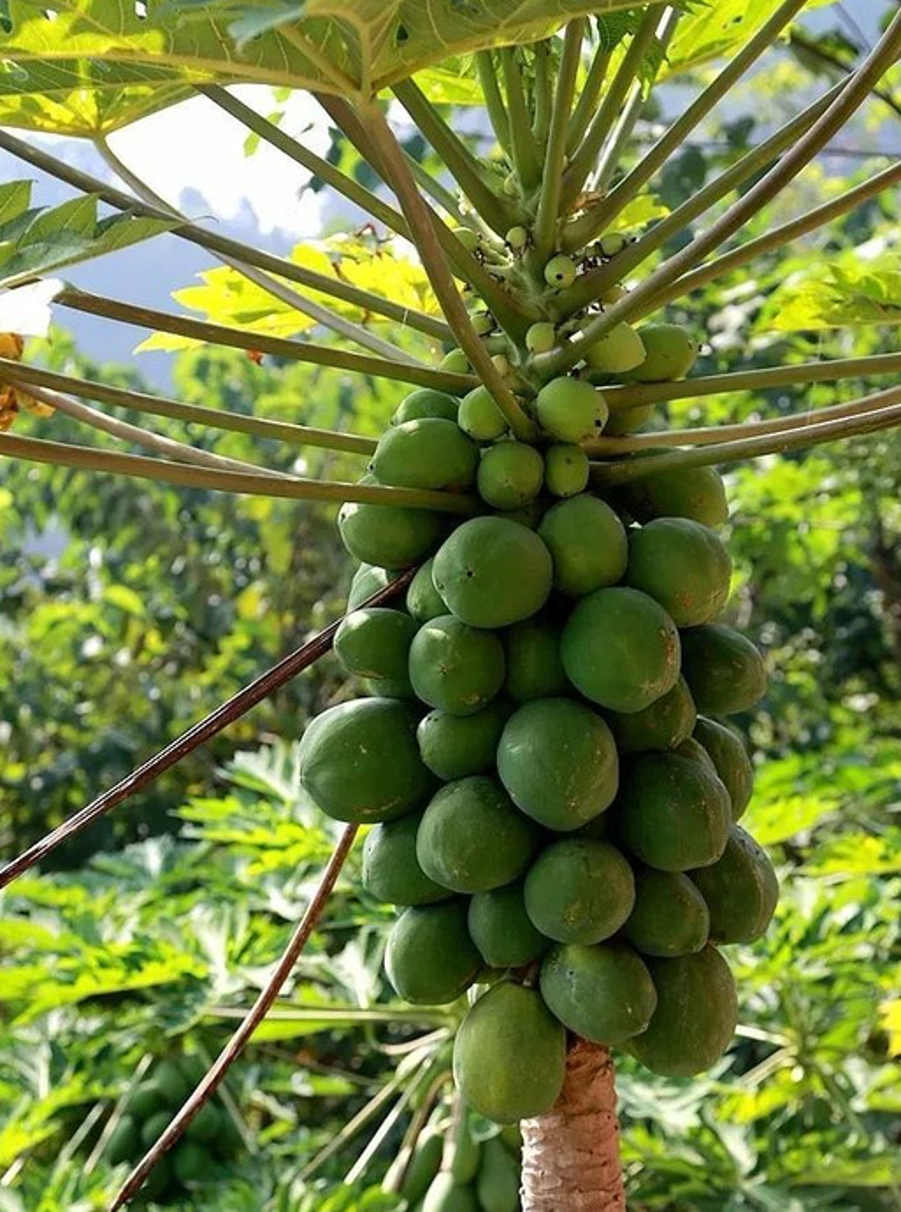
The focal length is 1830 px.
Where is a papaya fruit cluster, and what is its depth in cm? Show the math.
Location: (547, 740)
Endpoints: (533, 403), (554, 1098)
Size in pixels = sqrt((554 - 533)**2 + (1098 - 403)**2) = 695 px
Real size ~ 79.5 cm
Distance from the camera = focal length * real size / size in pixels = 1830 * 79.5 / 695 = 209.3 cm
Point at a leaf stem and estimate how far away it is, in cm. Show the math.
Location: (260, 341)
Endpoints: (57, 299), (471, 387)
Size in pixels = sqrt((471 - 57)**2 + (387 - 299)**2) = 423 px
Real size ~ 49.3 cm
Distance from the camera = focal length * real size / size in pixels = 1830 * 49.3 / 423 = 213.3 cm
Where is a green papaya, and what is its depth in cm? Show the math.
Location: (510, 1054)
Endpoints: (510, 981), (510, 1123)
Size in pixels = 1123 - 981 = 142 px
Real size ~ 15.7 cm
Distance from the camera = focal length * real size / size in pixels = 1830 * 15.7 / 142 = 202.3 cm
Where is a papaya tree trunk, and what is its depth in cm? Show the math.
Location: (576, 1142)
Endpoints: (566, 1211), (594, 1044)
Size in pixels = sqrt((594 - 566)**2 + (1211 - 1044)**2) = 169 px
Real size ~ 19.2 cm
Distance from the camera = focal length * real size / size in pixels = 1830 * 19.2 / 169 = 207.9 cm
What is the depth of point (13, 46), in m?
2.006
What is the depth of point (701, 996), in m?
2.078
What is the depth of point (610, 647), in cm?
200.0
